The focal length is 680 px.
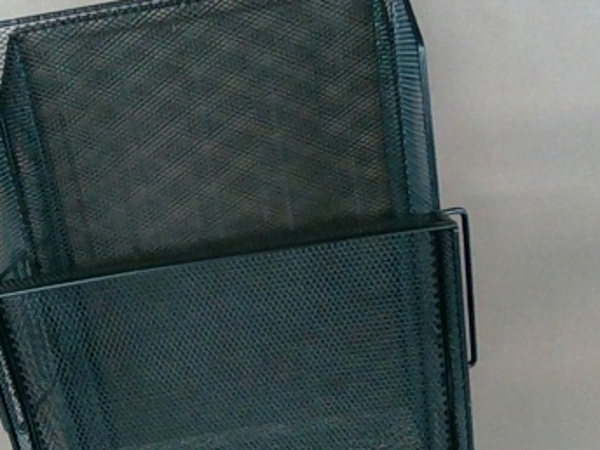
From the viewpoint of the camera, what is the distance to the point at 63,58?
44.2cm

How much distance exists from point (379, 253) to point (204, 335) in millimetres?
139

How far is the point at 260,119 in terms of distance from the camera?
1.522 ft

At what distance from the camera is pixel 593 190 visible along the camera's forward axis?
496 mm

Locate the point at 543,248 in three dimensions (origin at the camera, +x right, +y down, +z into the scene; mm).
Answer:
(174, 17, 503)

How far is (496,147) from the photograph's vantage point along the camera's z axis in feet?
1.584

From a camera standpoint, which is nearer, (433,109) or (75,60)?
(75,60)

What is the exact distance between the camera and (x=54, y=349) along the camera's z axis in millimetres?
415

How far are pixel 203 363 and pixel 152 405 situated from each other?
53mm

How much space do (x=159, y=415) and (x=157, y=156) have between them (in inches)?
7.77

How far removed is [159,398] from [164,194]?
0.510 feet

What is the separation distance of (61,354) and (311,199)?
20.0cm

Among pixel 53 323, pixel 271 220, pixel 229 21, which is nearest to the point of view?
pixel 53 323

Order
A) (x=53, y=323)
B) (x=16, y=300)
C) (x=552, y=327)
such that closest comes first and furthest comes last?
(x=16, y=300), (x=53, y=323), (x=552, y=327)

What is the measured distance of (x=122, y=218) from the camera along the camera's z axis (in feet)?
1.551

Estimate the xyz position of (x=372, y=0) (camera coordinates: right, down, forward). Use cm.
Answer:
(4.6, -14.6, 45.0)

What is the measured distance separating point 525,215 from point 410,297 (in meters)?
0.117

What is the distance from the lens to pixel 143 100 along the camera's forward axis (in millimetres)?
454

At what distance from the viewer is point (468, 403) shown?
0.363m

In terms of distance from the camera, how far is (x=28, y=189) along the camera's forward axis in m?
0.422

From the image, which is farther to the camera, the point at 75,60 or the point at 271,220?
the point at 271,220

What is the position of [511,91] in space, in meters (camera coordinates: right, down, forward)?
(0.142, -0.090, 0.475)

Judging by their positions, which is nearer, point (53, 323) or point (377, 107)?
point (53, 323)
